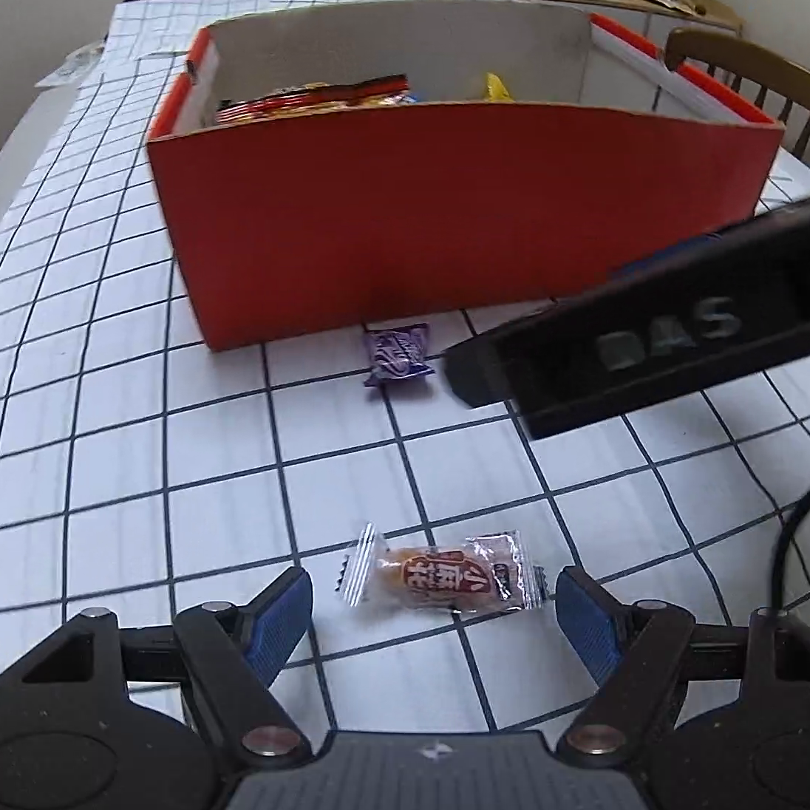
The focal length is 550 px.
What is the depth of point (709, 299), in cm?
7.9
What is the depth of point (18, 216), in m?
0.318
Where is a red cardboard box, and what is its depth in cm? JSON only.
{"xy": [463, 219], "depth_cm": 21.1}
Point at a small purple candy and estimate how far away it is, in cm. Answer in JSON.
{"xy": [398, 354], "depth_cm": 22.6}
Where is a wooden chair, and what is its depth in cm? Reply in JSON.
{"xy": [785, 86], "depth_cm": 70.8}
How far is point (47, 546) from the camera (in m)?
0.181
